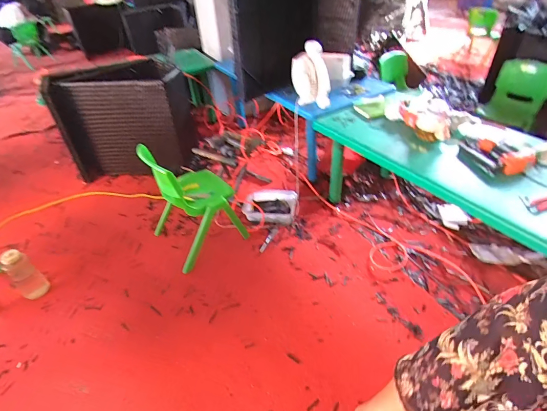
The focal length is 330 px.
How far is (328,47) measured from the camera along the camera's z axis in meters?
1.999

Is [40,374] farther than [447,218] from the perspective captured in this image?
No

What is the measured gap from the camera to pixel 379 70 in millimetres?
2517

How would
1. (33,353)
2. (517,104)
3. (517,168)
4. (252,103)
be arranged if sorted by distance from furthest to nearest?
(252,103) > (517,104) > (33,353) > (517,168)

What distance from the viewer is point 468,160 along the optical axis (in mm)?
1247

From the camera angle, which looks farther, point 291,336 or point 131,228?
point 131,228

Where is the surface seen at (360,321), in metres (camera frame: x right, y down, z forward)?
(0.359, 0.475, 1.341)

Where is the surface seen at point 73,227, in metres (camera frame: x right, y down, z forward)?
(-1.203, 0.131, 1.964)

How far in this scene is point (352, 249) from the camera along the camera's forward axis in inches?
64.75

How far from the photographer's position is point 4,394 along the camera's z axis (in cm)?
120.5

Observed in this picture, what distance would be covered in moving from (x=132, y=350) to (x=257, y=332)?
1.650 ft

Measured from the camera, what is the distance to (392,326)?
1.321m

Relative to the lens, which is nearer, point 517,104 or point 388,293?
point 388,293

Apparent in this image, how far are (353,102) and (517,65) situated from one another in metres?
1.236

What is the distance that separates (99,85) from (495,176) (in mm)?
2167

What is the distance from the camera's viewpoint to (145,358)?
1.276m

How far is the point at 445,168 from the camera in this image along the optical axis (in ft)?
4.451

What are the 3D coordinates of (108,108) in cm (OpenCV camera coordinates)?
(-109.0, -63.6, 215.5)

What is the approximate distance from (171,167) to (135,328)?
53.02 inches

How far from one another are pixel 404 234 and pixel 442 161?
482 mm

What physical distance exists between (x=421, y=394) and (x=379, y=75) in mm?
2639

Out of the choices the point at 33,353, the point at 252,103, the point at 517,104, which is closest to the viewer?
the point at 33,353

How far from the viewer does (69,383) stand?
1229mm
